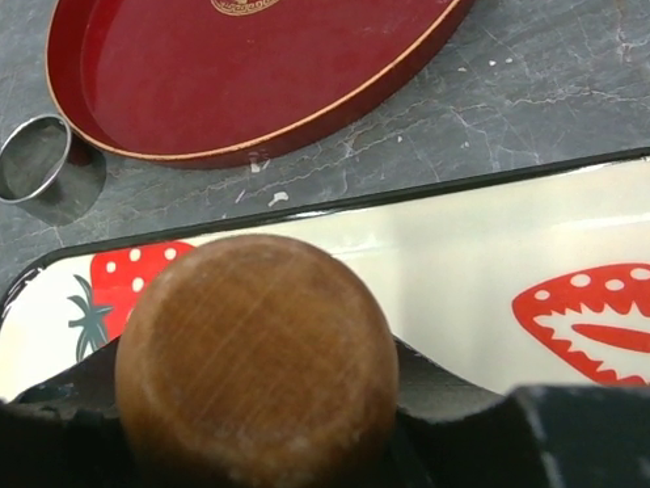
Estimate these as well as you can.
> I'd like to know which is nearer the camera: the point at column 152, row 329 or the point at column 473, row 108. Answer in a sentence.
Checking the point at column 152, row 329 against the point at column 473, row 108, the one with less depth is the point at column 152, row 329.
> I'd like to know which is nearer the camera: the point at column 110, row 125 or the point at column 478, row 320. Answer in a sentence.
Checking the point at column 110, row 125 against the point at column 478, row 320, the one with less depth is the point at column 478, row 320.
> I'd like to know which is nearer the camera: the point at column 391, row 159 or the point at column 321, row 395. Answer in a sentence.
Checking the point at column 391, row 159 against the point at column 321, row 395, the one with less depth is the point at column 321, row 395.
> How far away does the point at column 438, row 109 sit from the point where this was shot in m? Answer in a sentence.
The point at column 438, row 109 has a depth from the camera of 0.269 m.
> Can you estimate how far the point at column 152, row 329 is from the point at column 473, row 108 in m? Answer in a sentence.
The actual distance between the point at column 473, row 108 and the point at column 152, row 329 is close to 0.223 m.
